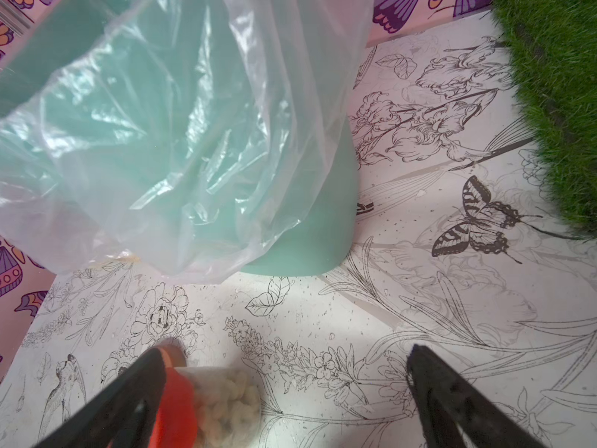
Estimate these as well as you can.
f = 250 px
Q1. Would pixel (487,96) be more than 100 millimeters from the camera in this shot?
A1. yep

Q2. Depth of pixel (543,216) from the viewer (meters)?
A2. 0.235 meters

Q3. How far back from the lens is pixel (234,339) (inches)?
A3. 11.9 inches

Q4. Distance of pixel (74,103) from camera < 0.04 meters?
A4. nope

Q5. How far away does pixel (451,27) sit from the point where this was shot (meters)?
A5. 0.364 meters

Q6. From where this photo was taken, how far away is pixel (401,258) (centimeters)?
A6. 26.7 centimeters

